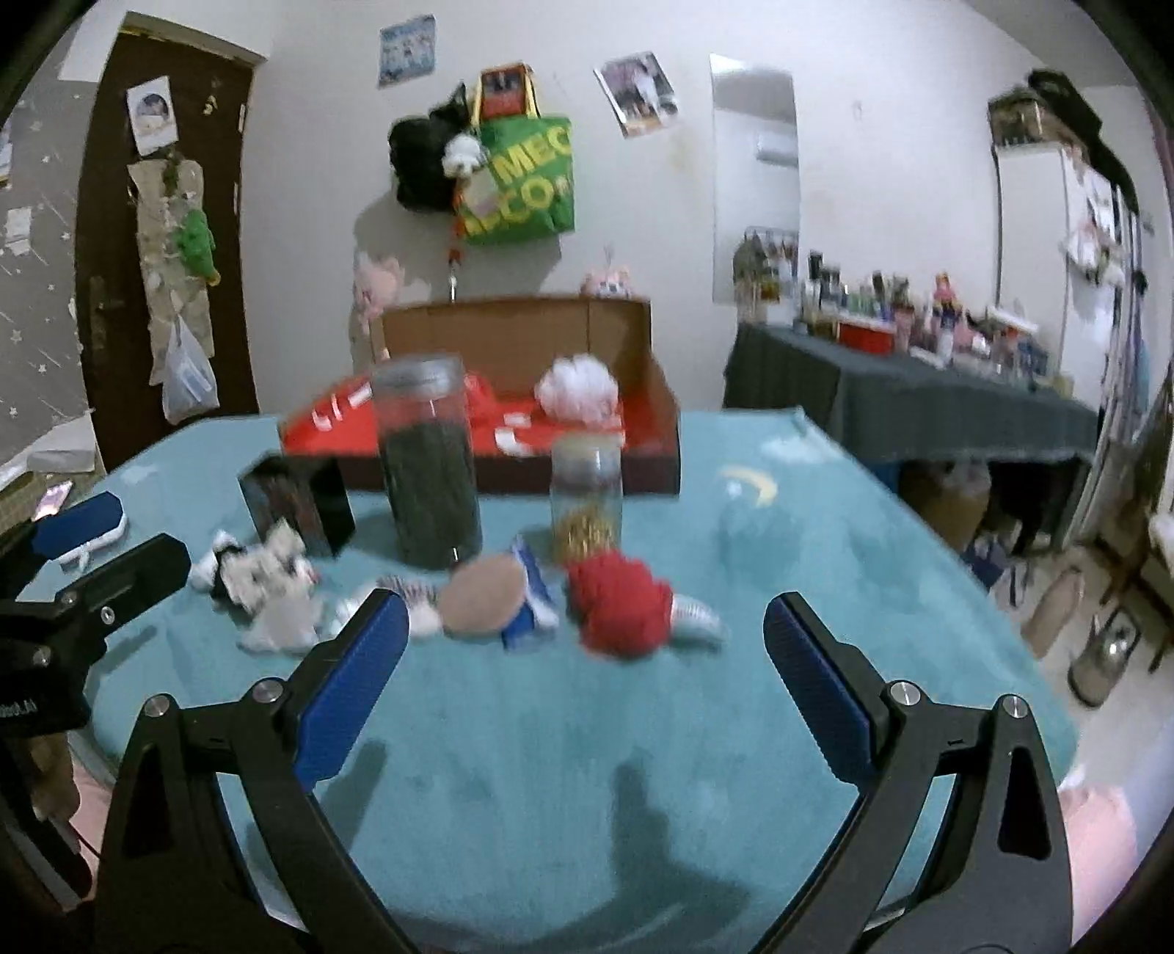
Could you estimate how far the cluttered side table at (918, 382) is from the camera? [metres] ~0.727 m
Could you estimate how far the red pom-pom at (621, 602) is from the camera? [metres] ~0.207 m
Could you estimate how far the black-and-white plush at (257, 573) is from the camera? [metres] ~0.209 m
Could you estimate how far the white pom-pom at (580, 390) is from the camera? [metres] ~0.484 m
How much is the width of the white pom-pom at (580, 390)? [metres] ~0.089 m
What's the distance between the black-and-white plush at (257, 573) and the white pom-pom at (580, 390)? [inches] ~14.3 in
